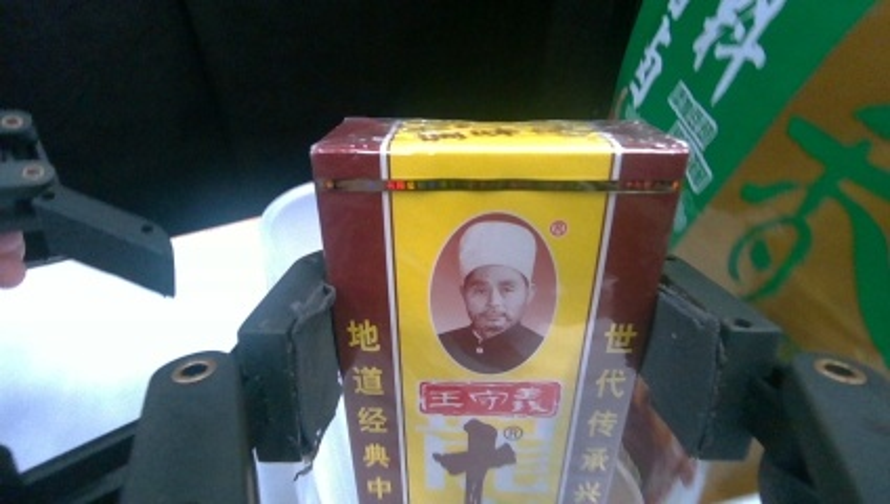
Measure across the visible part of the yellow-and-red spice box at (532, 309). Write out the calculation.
Physical span: about 5.6 cm
Opposite edges: (334, 309), (651, 309)
Span in the image = 651 - 334 = 317 px
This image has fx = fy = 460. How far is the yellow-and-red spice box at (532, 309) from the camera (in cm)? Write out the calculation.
Depth = focal length * physical span / span in the image = 460 * 5.6 / 317 = 8.1 cm
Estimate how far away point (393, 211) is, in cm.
7.4
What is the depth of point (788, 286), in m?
0.093
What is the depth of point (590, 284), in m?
0.079
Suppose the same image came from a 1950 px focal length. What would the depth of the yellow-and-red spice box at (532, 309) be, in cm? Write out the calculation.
Depth = focal length * physical span / span in the image = 1950 * 5.6 / 317 = 34.4 cm
